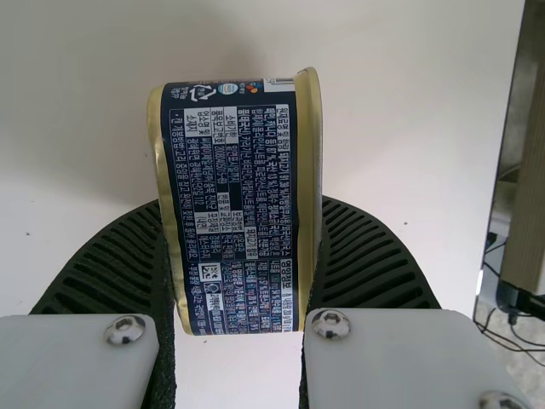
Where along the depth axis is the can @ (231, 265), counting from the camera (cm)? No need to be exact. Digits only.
10
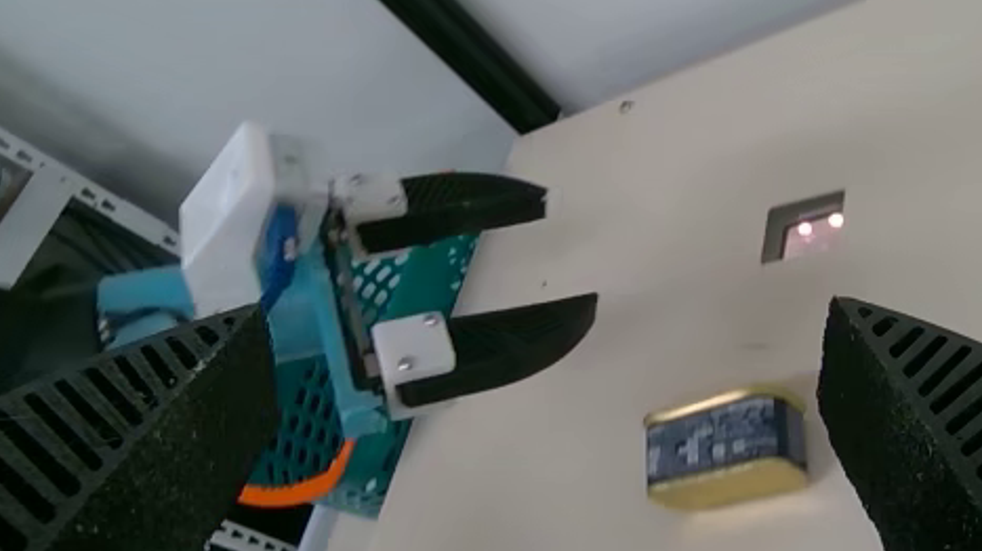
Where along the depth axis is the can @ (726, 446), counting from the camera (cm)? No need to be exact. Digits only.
48
